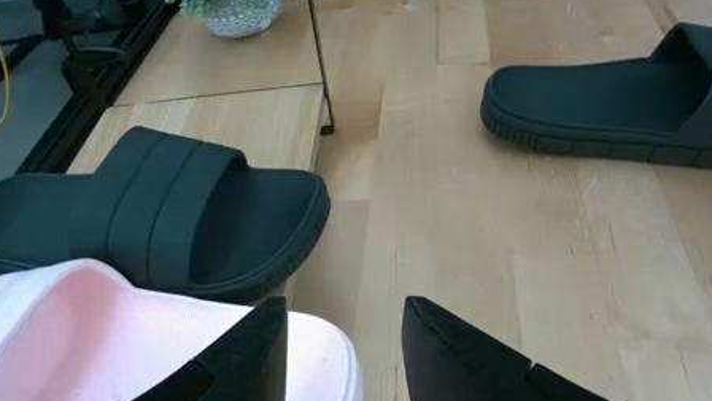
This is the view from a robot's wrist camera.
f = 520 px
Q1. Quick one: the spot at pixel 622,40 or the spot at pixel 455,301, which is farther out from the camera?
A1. The spot at pixel 622,40

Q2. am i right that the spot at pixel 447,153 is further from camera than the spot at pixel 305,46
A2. No

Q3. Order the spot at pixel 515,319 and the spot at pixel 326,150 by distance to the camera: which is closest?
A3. The spot at pixel 515,319

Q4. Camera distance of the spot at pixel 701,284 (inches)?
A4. 11.9 inches

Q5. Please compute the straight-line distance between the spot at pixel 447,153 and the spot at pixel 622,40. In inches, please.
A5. 8.1 inches

